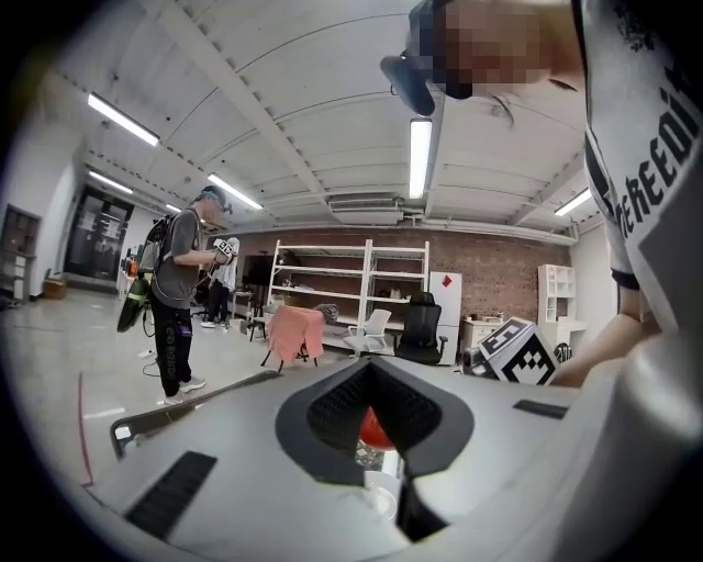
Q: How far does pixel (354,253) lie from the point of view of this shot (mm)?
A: Around 3067 millimeters
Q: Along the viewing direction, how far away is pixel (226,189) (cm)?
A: Around 204.2 centimeters
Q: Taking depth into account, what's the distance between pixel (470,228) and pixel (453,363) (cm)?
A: Around 242.8 centimeters
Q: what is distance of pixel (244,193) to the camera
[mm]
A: Around 2300 millimeters
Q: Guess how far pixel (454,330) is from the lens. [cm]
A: Around 227.8 centimeters
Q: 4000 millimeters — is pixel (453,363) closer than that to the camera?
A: Yep
